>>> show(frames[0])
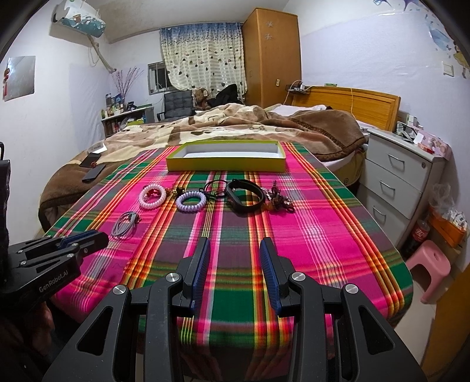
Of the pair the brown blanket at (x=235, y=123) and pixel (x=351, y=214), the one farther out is the brown blanket at (x=235, y=123).
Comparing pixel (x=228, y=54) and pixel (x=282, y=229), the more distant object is pixel (x=228, y=54).
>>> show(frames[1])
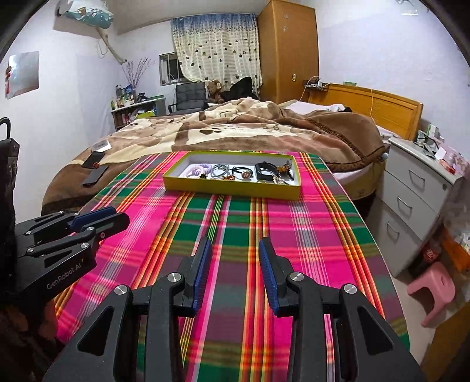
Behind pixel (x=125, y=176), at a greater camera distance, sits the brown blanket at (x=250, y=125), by 63.2 cm.
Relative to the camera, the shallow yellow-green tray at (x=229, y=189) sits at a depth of 34.4 cm.
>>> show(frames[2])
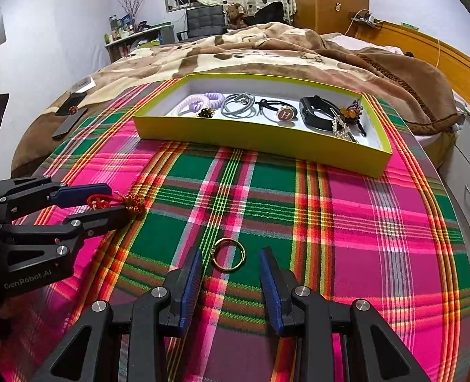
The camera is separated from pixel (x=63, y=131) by 43.6 cm.
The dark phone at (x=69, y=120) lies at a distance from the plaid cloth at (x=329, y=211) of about 74.5 cm.
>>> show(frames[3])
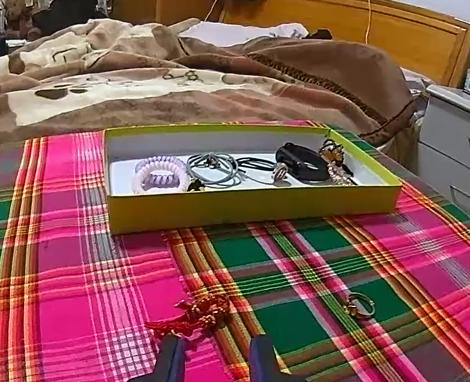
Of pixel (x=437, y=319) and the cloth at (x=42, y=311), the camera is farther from pixel (x=437, y=319).
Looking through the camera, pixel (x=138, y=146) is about 39.5 cm away.
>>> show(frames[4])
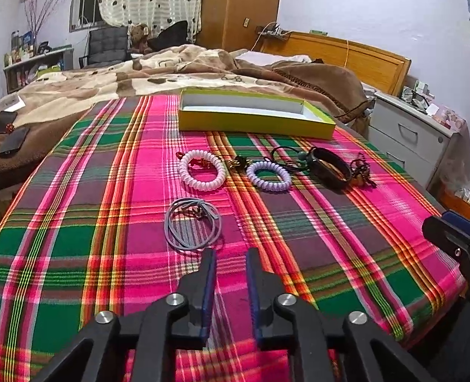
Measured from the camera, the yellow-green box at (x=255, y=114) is 35.8 cm away.
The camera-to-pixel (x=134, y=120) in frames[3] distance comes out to 68.6 cm.
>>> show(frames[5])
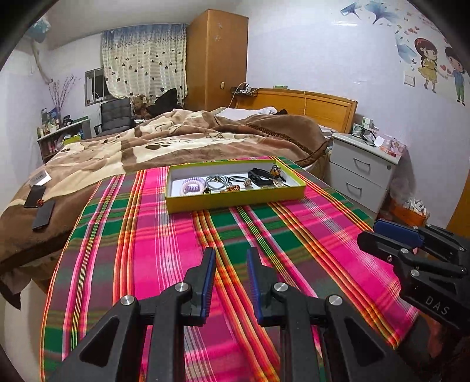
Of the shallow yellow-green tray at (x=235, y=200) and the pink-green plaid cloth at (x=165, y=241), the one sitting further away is the shallow yellow-green tray.
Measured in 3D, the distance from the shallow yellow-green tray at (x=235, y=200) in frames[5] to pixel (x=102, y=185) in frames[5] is 35.9 cm.
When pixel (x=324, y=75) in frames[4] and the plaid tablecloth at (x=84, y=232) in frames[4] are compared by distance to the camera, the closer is the plaid tablecloth at (x=84, y=232) in frames[4].
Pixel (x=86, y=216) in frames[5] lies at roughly 28.2 cm from the camera.
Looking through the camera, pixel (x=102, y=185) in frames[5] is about 38.9 cm away.
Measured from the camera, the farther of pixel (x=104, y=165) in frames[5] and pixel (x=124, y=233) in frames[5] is pixel (x=104, y=165) in frames[5].
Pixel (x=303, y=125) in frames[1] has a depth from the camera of 100.8 cm.
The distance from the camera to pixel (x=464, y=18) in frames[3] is 111.0 cm.
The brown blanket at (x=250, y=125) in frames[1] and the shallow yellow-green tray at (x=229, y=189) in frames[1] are 85.7 cm apart.
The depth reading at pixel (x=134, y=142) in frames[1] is 89.4 cm.
